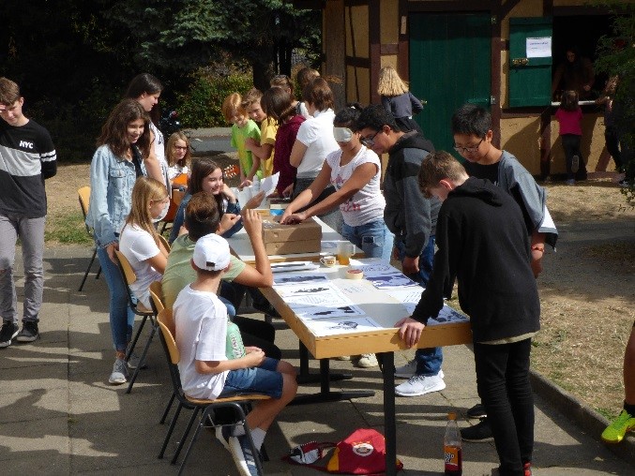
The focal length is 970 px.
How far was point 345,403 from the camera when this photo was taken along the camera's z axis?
6.03 m

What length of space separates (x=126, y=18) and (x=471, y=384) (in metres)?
11.6

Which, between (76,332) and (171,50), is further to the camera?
(171,50)

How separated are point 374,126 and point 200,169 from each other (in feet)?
4.46

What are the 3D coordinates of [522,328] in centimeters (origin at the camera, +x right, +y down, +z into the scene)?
(96, 42, 455)

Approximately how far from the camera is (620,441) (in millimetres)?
5148

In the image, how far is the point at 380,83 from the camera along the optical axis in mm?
11062

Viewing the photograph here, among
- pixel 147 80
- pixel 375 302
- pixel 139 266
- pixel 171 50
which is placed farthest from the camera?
pixel 171 50

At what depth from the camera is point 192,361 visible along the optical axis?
478 cm

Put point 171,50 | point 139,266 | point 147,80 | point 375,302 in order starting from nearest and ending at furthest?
point 375,302 < point 139,266 < point 147,80 < point 171,50

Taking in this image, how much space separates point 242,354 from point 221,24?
1158 cm

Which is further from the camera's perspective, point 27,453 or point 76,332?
point 76,332

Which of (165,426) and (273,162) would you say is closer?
(165,426)

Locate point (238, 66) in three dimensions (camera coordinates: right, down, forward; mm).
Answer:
(-1457, -3183, 17984)

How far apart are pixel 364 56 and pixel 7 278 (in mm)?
7435

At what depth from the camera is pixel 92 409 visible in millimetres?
6055

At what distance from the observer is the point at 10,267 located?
23.6ft

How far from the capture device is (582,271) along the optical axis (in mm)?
9000

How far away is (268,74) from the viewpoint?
17188mm

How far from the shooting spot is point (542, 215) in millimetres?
5102

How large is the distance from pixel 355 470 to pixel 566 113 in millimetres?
9049

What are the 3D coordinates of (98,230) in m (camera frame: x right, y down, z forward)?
(-1.48, -0.05, 6.55)

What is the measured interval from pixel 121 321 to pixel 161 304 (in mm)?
1448
